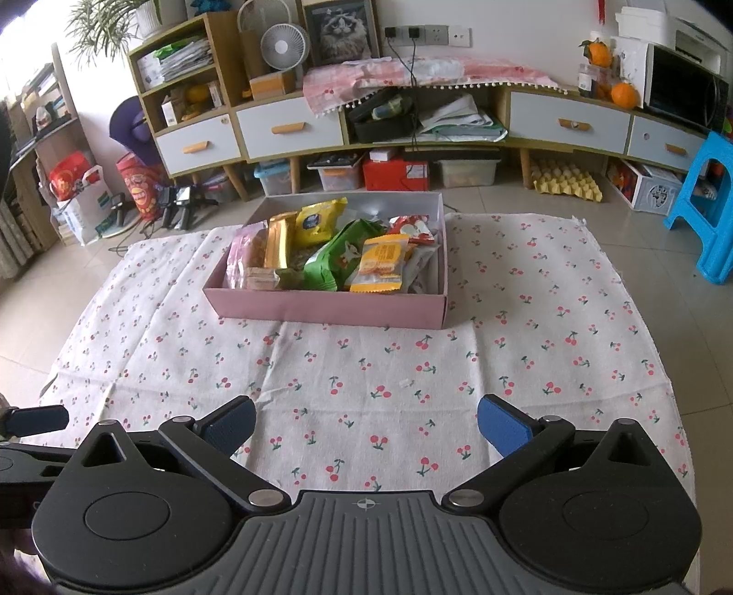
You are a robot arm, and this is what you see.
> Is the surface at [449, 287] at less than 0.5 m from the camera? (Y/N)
Y
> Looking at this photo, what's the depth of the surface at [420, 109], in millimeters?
1005
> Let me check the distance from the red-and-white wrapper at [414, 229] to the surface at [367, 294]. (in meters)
0.103
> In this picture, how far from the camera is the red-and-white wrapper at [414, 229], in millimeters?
354
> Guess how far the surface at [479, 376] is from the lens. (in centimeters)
28.2
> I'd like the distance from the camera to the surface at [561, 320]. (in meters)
0.309
